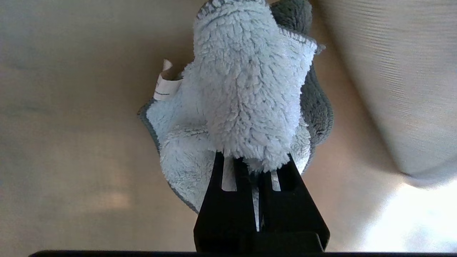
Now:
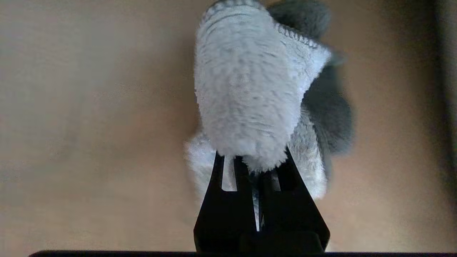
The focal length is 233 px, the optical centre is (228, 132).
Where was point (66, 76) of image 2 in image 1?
out of view
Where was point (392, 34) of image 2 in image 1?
out of view
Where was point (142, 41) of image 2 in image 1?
out of view
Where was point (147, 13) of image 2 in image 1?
out of view
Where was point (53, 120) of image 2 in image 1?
out of view
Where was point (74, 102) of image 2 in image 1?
out of view
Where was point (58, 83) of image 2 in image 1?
out of view
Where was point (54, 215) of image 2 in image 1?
out of view
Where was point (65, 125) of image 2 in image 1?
out of view
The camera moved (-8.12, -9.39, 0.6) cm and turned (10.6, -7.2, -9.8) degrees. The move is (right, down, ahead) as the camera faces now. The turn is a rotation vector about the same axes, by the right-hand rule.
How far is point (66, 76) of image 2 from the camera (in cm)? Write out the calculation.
Same point in image 1: out of view, so can't triangulate
Estimated depth ≈ 15.5 cm
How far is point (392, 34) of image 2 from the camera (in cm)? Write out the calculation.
Same point in image 1: out of view, so can't triangulate
Estimated depth ≈ 19.8 cm
